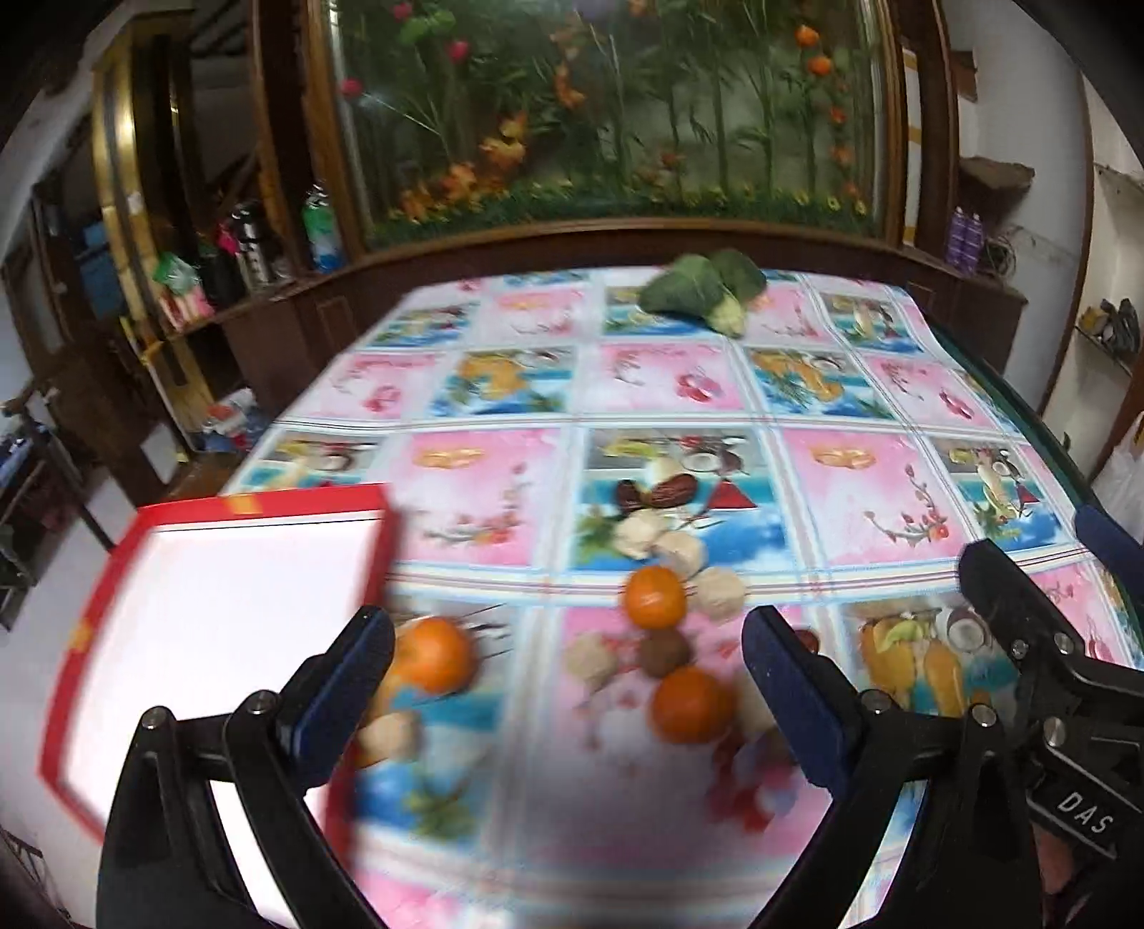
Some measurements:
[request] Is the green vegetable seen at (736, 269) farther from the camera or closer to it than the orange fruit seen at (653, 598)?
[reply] farther
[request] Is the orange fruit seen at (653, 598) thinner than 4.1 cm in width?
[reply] yes
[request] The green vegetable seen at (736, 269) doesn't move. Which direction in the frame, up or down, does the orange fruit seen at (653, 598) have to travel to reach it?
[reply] up
